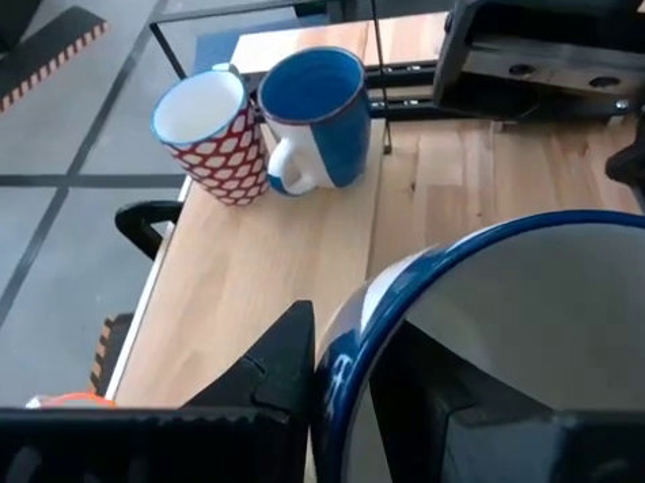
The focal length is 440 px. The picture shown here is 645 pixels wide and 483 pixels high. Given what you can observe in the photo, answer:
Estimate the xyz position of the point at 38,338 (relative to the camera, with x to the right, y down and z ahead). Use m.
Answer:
(-1.006, 0.344, 1.502)

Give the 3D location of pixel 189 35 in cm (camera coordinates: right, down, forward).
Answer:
(-69.3, -106.6, 225.5)

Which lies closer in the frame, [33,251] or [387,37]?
[387,37]

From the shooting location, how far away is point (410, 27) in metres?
0.570

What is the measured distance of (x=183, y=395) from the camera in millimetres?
352

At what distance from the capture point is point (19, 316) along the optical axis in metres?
1.576

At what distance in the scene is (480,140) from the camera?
1.545ft

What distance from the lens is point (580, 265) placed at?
110 millimetres

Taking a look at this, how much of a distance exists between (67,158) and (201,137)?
1993 millimetres

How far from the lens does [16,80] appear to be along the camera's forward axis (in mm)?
2456

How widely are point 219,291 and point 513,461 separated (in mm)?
370

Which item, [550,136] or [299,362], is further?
[550,136]

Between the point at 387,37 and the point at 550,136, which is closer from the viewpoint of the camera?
the point at 550,136

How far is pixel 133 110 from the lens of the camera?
6.710 feet

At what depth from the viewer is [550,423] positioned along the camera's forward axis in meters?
0.039

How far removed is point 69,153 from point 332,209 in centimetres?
201.8

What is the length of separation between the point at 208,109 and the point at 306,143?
0.091m

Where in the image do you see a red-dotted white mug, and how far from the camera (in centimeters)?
(208,129), 35.8 centimeters

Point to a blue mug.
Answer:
(318,114)
